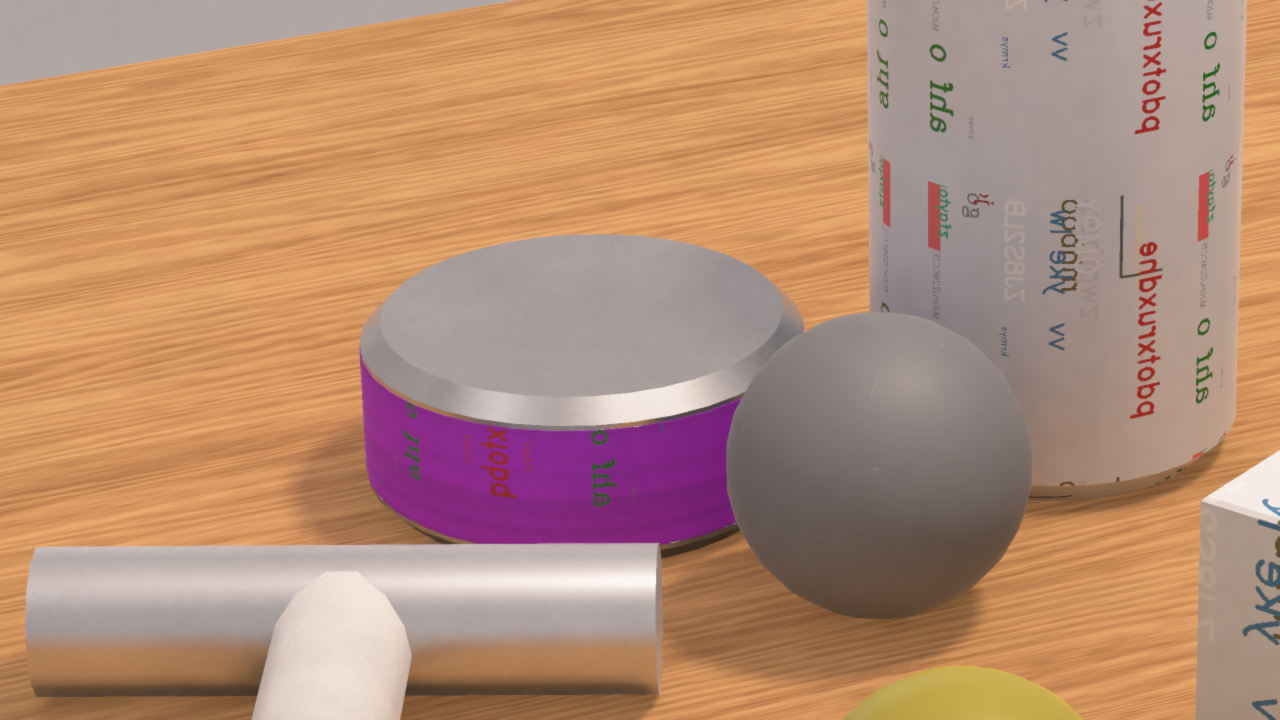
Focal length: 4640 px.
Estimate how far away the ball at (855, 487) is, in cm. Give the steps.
True size ~ 5.4 cm
Edge pixels: (771, 572), (986, 357)
Size in pixels = sqrt((986 - 771)**2 + (572 - 357)**2) = 304 px
Distance = focal length * true size / size in pixels = 4640 * 5.4 / 304 = 82.4 cm
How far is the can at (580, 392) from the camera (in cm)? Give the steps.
True size ~ 7.3 cm
Edge pixels: (361, 377), (738, 403)
Size in pixels = sqrt((738 - 361)**2 + (403 - 377)**2) = 378 px
Distance = focal length * true size / size in pixels = 4640 * 7.3 / 378 = 89.6 cm
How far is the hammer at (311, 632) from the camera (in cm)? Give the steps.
True size ~ 11.1 cm
Edge pixels: (26, 634), (662, 630)
Size in pixels = sqrt((662 - 26)**2 + (634 - 630)**2) = 636 px
Distance = focal length * true size / size in pixels = 4640 * 11.1 / 636 = 81.0 cm
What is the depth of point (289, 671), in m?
0.78
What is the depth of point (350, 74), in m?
1.10
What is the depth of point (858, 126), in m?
1.06
